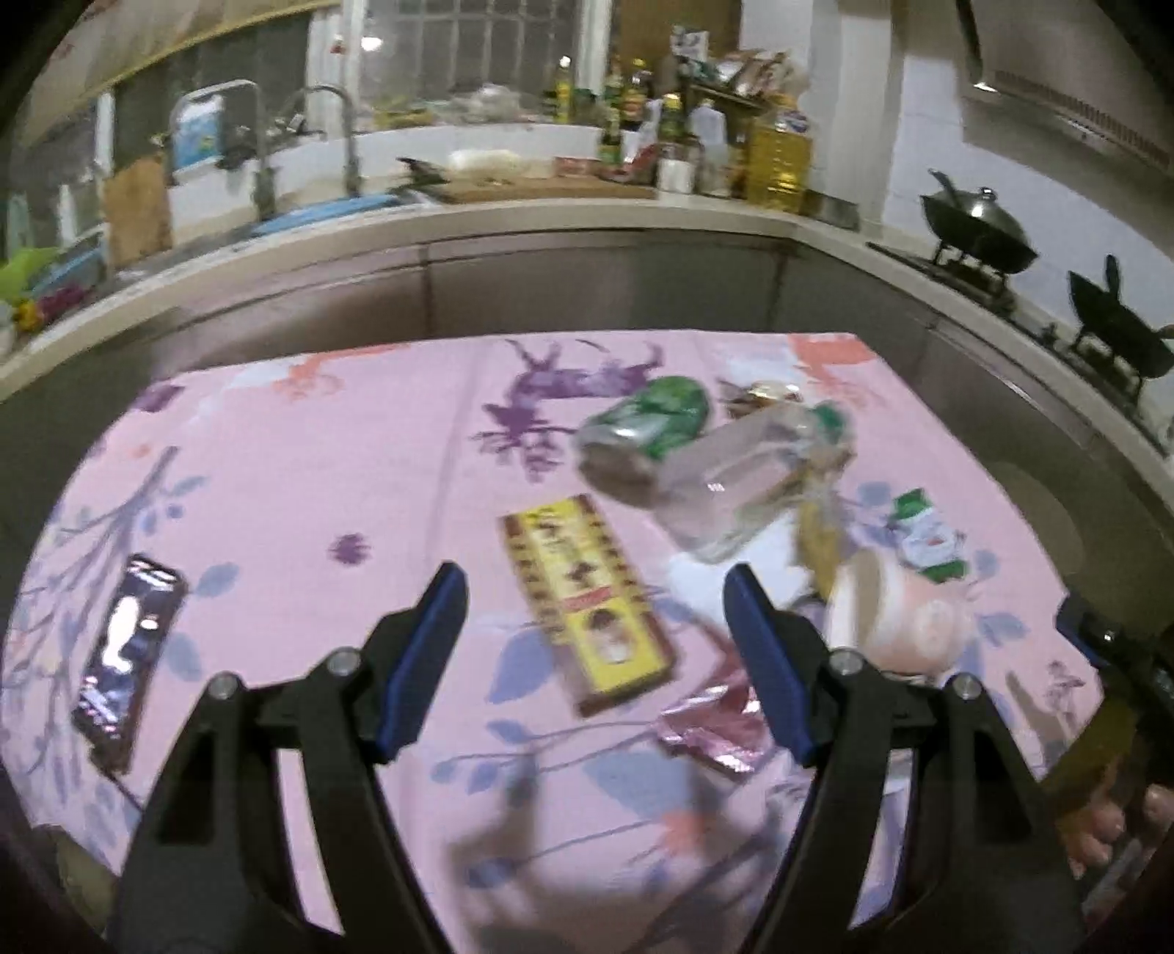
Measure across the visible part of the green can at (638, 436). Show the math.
True size ≈ 9.7 cm
Edges: (587, 467), (707, 396)
Apparent size = √((707 − 587)² + (467 − 396)²) = 139 px
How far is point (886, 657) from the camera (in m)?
0.19
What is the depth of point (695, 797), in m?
0.17
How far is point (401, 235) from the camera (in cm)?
52.0
